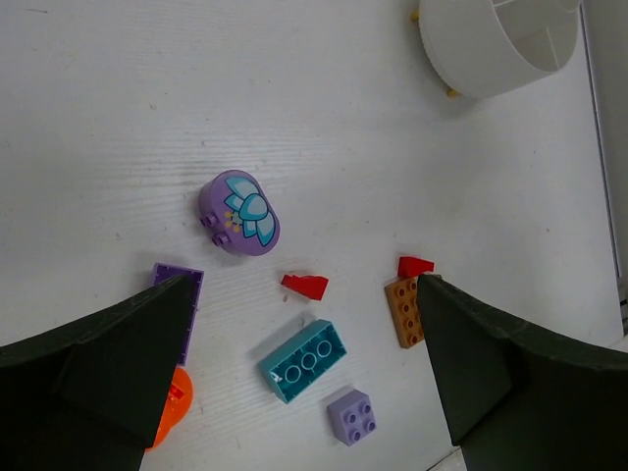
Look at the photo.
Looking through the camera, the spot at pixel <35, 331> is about 229 mm away.
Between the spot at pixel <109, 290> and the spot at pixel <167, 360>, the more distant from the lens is the spot at pixel <109, 290>.
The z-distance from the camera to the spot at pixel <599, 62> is 637 mm.
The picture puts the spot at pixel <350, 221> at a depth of 348 mm.
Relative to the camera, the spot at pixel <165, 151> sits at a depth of 271 mm.
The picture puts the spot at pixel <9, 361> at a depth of 69 mm.
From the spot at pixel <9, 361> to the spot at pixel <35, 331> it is 200 mm.
